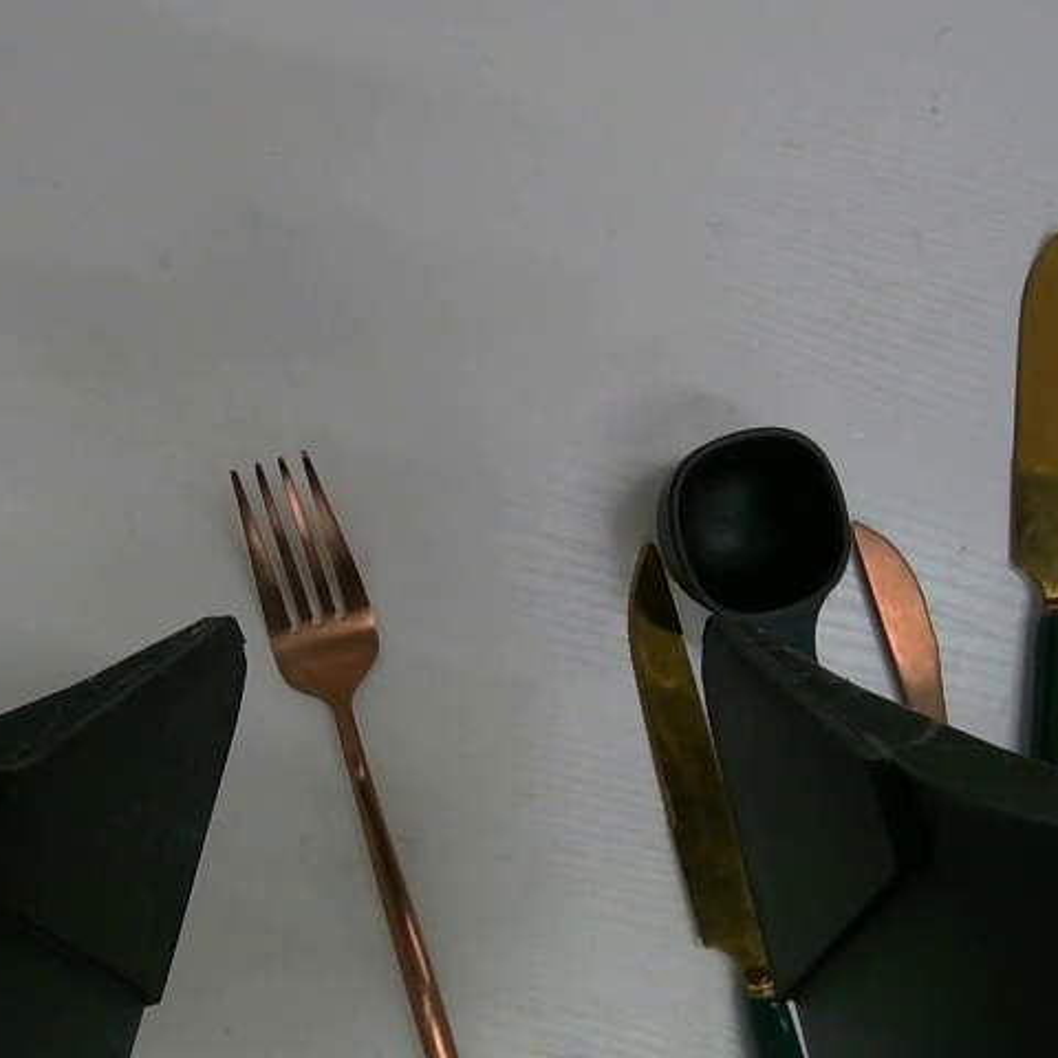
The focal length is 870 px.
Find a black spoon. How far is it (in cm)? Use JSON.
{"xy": [752, 514], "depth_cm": 22.3}
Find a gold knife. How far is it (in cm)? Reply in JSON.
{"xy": [679, 739], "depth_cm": 22.6}
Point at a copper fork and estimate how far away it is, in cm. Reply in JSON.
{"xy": [322, 655], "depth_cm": 21.9}
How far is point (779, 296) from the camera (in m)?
0.25
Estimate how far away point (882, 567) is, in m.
0.24
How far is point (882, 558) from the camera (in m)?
0.24
